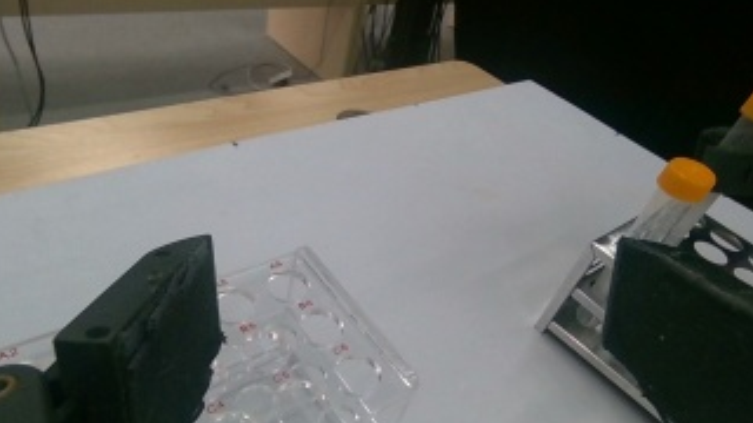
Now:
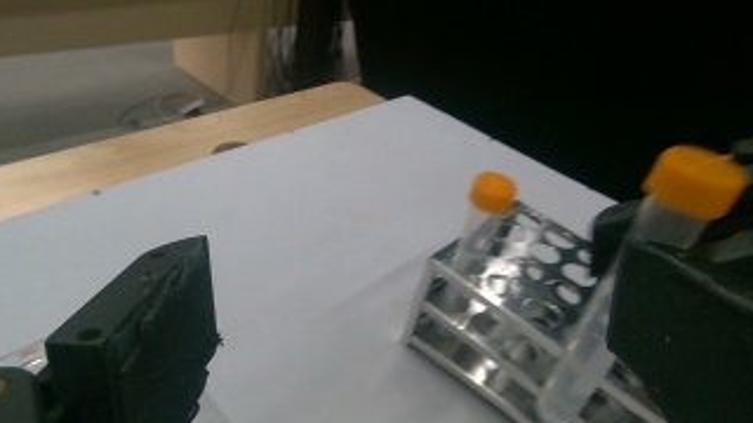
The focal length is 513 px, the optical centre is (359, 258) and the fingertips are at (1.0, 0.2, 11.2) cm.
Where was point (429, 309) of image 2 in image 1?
[580, 295]
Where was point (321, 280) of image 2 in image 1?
[452, 255]
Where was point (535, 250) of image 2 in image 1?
[701, 248]
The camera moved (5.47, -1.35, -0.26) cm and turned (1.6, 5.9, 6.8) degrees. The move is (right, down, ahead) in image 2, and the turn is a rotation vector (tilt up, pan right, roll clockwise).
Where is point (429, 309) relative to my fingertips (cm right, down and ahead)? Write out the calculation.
Match in image 1: (580, 295)
Lens distortion: small
Corrected for the turn = (580, 295) rotated by (-1.6, -5.9, -6.8) degrees = (524, 285)
Disparity in x = 524 - 429 = 95 px
Pixels from centre = 524 - 359 = 165 px
Depth = (focal length · move right - pixels from centre · move ahead) / disparity = (513 · 5.47 - 165 · (-0.26)) / 95 = (2806.11 - (-42.9)) / 95 = 2849.01 / 95 = 30.0 cm
Right of the camera = (x - centre x) · depth / focal length = (429 - 359) · 30.0 / 513 = 4.1 cm
Down from the camera = (y - centre y) · depth / focal length = (309 - 258) · 30.0 / 513 = 3.0 cm
From the fingertips = (right, down, depth) - fingertips = (4.1, 3.0, 30.0) - (1.0, 0.2, 11.2) = (3.1, 2.8, 18.8) cm
Would closing now pinch that exact spot? no
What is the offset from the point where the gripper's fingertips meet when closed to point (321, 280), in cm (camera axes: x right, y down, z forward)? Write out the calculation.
Match in image 1: (452, 255)
Lens distortion: small
Corrected for the turn = (452, 255) rotated by (-1.6, -5.9, -6.8) degrees = (398, 262)
Disparity in x = 398 - 321 = 77 px
Pixels from centre = 398 - 359 = 39 px
Depth = (focal length · move right - pixels from centre · move ahead) / disparity = (513 · 5.47 - 39 · (-0.26)) / 77 = (2806.11 - (-10.14)) / 77 = 2816.25 / 77 = 36.6 cm
Right of the camera = (x - centre x) · depth / focal length = (321 - 359) · 36.6 / 513 = -2.7 cm
Down from the camera = (y - centre y) · depth / focal length = (280 - 258) · 36.6 / 513 = 1.6 cm
From the fingertips = (right, down, depth) - fingertips = (-2.7, 1.6, 36.6) - (1.0, 0.2, 11.2) = (-3.7, 1.4, 25.4) cm
Would closing now pinch that exact spot? no
